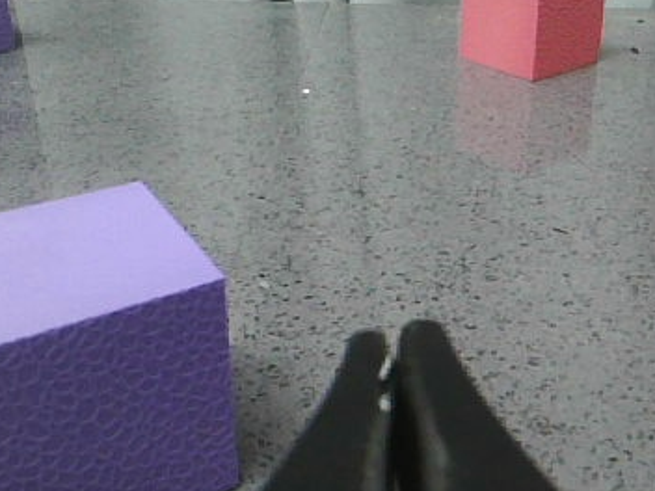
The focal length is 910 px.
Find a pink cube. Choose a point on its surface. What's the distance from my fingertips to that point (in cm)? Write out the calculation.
Where the fingertips would meet: at (413, 397), depth ≈ 11.7 cm
Pink cube: at (531, 4), depth ≈ 51.0 cm
Ahead = object depth − fingertip depth = 51.0 − 11.7 = 39.3 cm
Right of the fingertips ≈ 7.5 cm
Down from the fingertips ≈ -11.1 cm
Straight-line distance = √(ahead² + right² + down²) = √(39.3² + 7.5² + (-11.1)²) = 41.5 cm
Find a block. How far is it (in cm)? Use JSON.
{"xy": [71, 315], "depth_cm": 19.4}
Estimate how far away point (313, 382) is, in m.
0.27
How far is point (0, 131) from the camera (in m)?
0.44
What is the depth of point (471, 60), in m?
0.56
